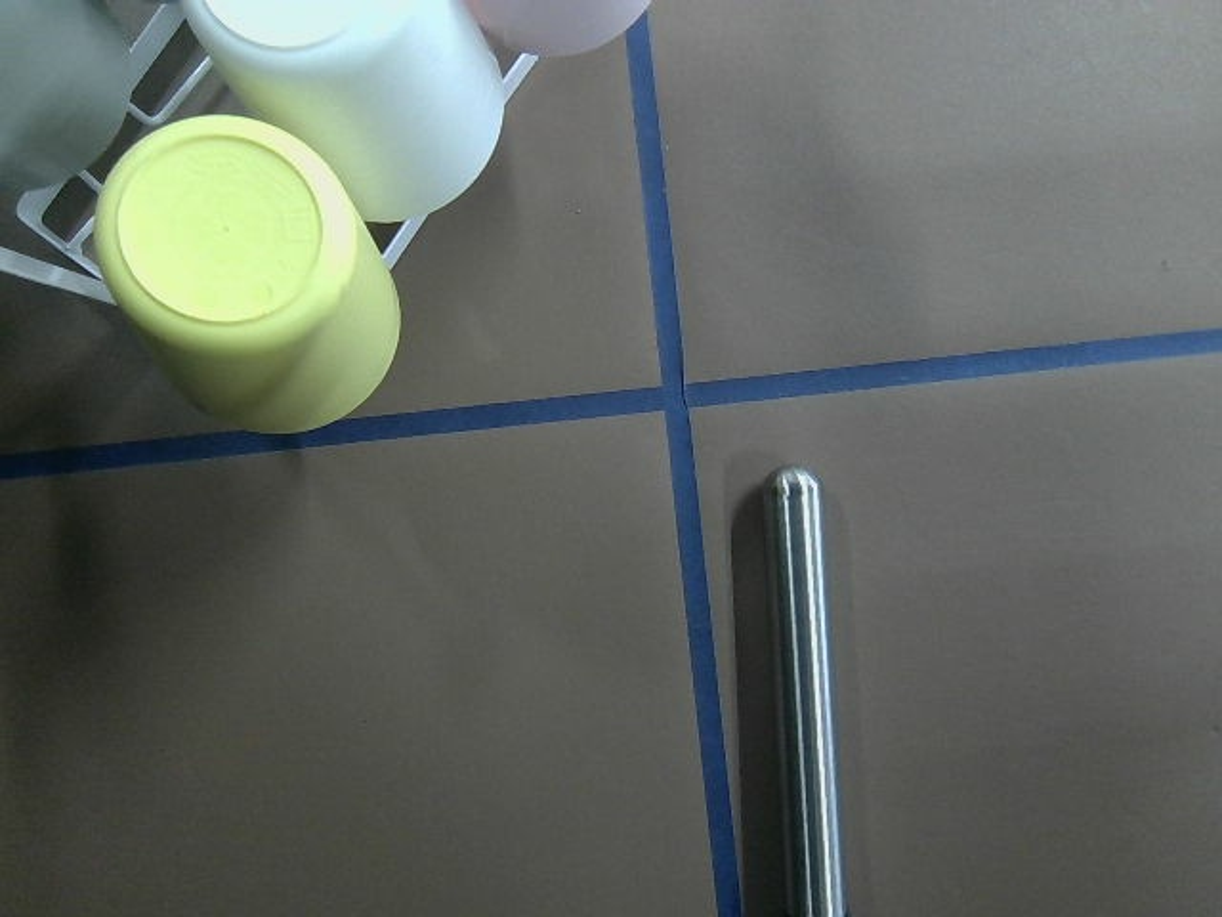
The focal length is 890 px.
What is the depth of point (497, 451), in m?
0.360
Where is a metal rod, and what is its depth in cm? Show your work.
Location: (795, 501)
Edge pixels: (782, 694), (832, 691)
Size in pixels = √((832 - 782)² + (694 - 691)²) = 50 px
True size ≈ 1.9 cm
Depth = focal length × true size / size in pixels = 890 × 1.9 / 50 = 33.8 cm
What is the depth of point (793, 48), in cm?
36.1
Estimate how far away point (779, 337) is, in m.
0.361
